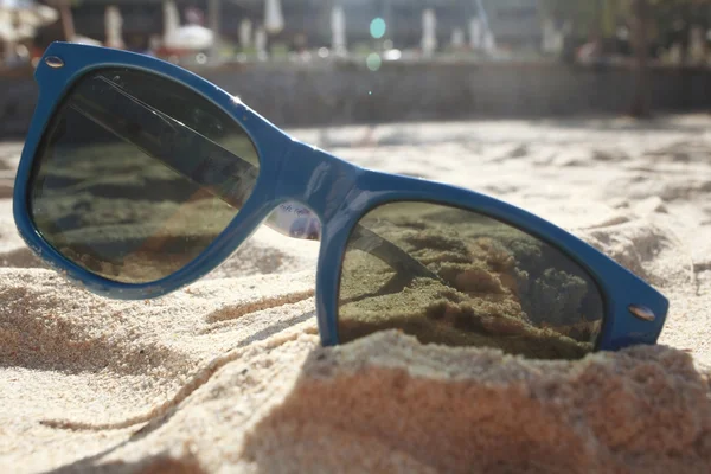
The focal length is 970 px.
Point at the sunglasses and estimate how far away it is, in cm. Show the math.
Position in the image: (232, 175)
Endpoints: (29, 138), (659, 327)
Size in pixels = sqrt((659 - 29)^2 + (327 - 138)^2) = 658 px
True size: about 14.2 cm
Distance = focal length * true size / size in pixels = 970 * 14.2 / 658 = 20.9 cm
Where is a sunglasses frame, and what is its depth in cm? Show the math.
Position in the image: (316, 194)
Endpoints: (27, 133), (667, 303)
Size in pixels = sqrt((667 - 27)^2 + (303 - 133)^2) = 662 px
True size: about 13.6 cm
Distance = focal length * true size / size in pixels = 970 * 13.6 / 662 = 19.9 cm
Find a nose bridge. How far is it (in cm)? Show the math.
Position in the image: (315, 180)
Endpoints: (281, 167), (348, 191)
Size in pixels = sqrt((348 - 281)^2 + (191 - 167)^2) = 71 px
True size: about 1.5 cm
Distance = focal length * true size / size in pixels = 970 * 1.5 / 71 = 20.5 cm
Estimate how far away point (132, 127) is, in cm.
23.8
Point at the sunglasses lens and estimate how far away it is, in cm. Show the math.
Position in the image: (466, 283)
Endpoints: (345, 257), (601, 314)
Size in pixels = sqrt((601 - 345)^2 + (314 - 257)^2) = 262 px
True size: about 5.4 cm
Distance = focal length * true size / size in pixels = 970 * 5.4 / 262 = 20.0 cm
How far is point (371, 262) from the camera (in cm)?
20.3
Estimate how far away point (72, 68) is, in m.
0.228
